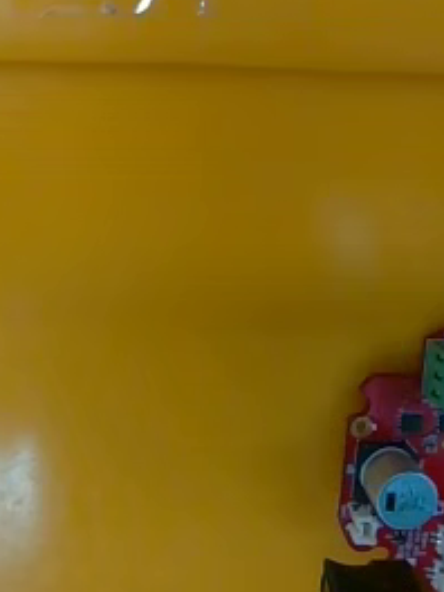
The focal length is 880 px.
lens-to-surface at [113, 173] distance: 21.3 centimeters
the surface at [234, 355] distance to camera: 24.1 centimeters
distance from camera to the surface at [261, 335]: 23.9 centimeters
Euclidean distance the surface at [236, 225] to the surface at [355, 153]: 3.4 centimeters
the surface at [1, 169] distance to camera: 20.8 centimeters
the surface at [355, 90] z-depth: 21.3 centimeters
